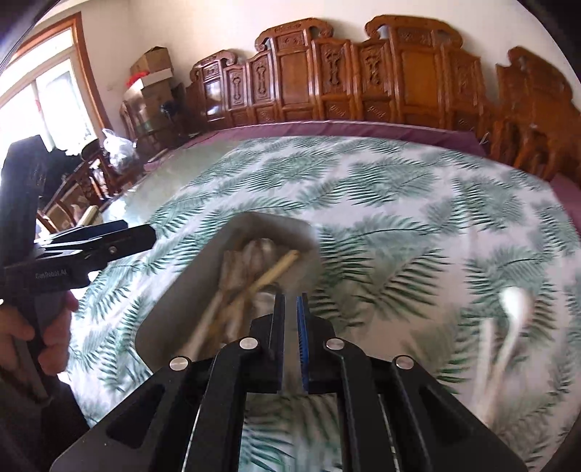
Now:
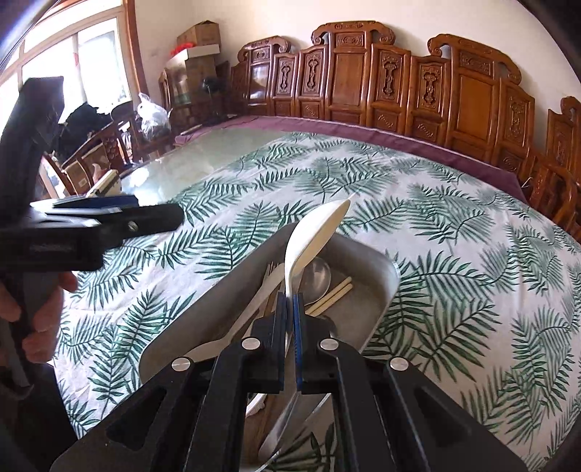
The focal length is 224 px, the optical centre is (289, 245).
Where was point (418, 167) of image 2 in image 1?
[360, 146]
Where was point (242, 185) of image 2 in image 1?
[204, 196]
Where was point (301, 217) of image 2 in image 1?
[251, 211]
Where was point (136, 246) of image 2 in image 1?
[124, 264]
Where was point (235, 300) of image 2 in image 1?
[202, 282]
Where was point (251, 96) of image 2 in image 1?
[209, 113]
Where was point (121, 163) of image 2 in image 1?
[98, 199]
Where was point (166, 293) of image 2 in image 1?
[153, 293]
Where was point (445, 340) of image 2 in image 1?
[387, 286]
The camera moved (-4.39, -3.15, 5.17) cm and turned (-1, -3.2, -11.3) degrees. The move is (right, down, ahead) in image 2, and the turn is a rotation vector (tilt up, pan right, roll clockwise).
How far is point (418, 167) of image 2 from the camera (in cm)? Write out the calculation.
Match in image 1: (360, 146)
Lens distortion: too large to triangulate
Depth ≈ 41.7 cm
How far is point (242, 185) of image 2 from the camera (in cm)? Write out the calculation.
Match in image 1: (204, 196)
Lens distortion: too large to triangulate
Depth ≈ 40.8 cm
